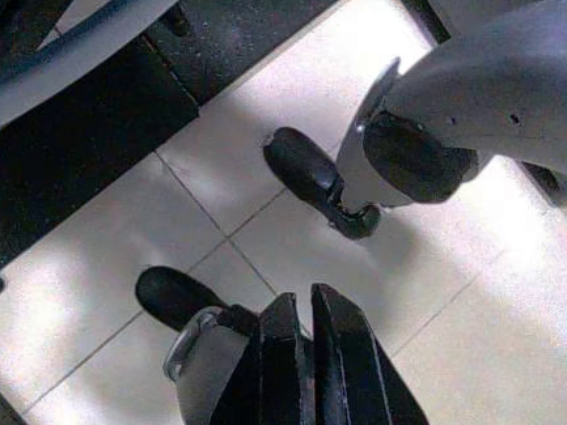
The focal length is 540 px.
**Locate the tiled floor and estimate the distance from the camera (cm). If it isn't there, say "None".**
<89, 243>, 64.1cm

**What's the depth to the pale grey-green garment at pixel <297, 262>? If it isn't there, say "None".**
None

